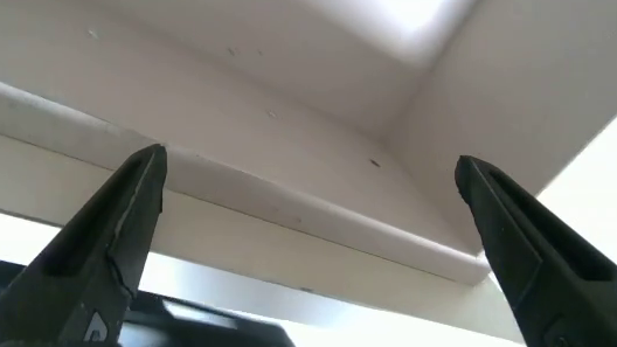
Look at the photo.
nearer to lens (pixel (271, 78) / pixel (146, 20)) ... Pixel (146, 20).
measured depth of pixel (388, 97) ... 28.9 cm.
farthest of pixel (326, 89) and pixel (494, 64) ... Pixel (326, 89).
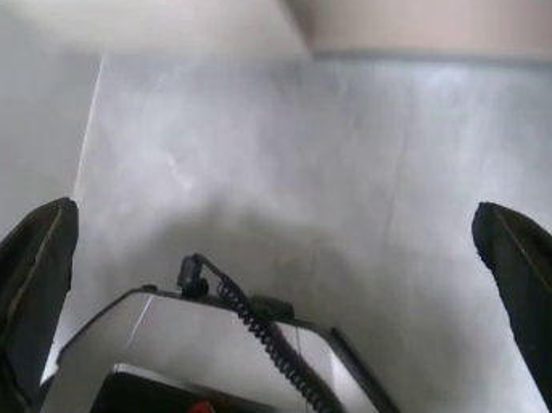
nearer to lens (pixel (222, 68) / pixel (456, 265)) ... Pixel (456, 265).
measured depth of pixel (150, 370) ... 57.3 cm.
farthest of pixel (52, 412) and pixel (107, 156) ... Pixel (107, 156).
